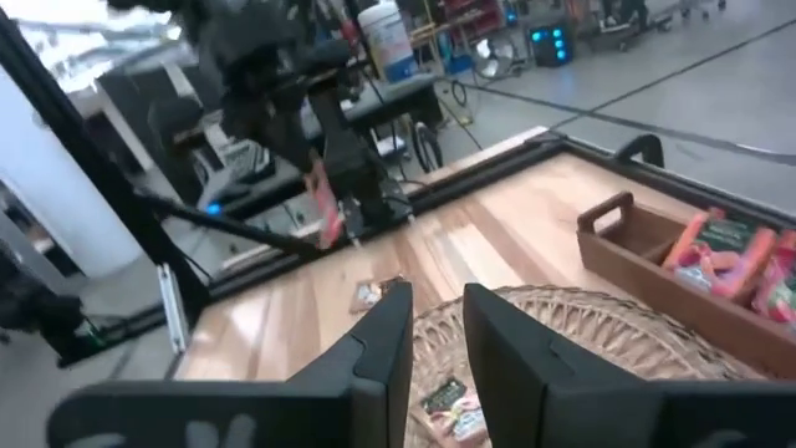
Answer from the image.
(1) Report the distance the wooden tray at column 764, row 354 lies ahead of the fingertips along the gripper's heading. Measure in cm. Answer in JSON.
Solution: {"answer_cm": 14.0}
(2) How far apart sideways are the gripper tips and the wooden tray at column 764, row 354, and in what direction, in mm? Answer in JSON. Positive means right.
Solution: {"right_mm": 249}
